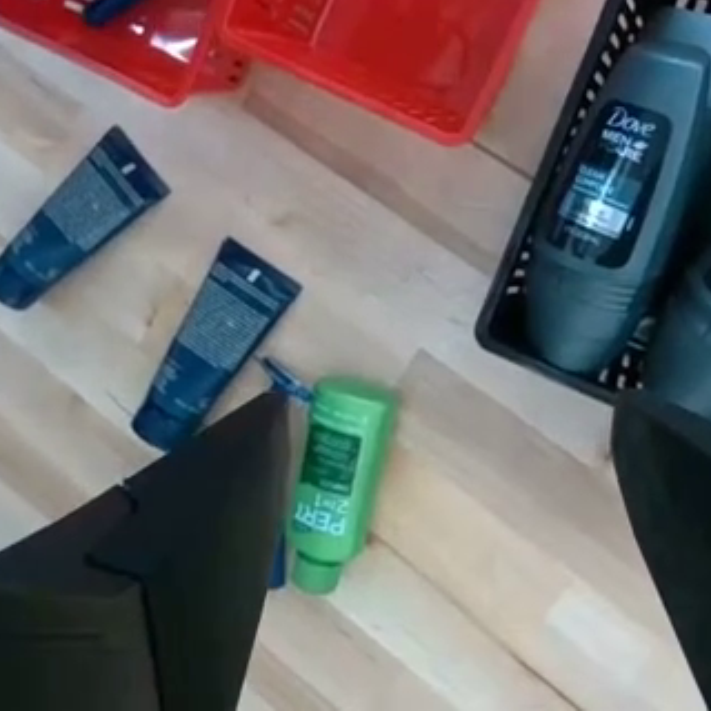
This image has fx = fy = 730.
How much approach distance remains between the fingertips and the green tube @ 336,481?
17.6 cm

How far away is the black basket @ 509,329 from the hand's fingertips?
16.1 cm

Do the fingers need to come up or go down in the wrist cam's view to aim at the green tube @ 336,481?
down

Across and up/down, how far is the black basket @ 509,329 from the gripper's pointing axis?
right by 3.0 cm, then down by 4.6 cm

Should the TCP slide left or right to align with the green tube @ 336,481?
left

